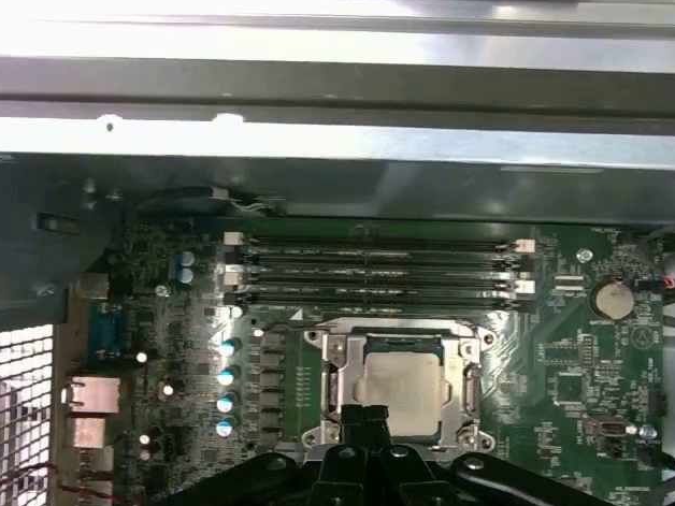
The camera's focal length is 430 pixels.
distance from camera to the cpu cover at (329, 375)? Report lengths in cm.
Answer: 22.3
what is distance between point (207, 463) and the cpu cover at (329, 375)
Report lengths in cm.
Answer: 8.1
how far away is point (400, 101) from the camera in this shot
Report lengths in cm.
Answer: 8.1
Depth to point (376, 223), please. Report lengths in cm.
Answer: 22.8
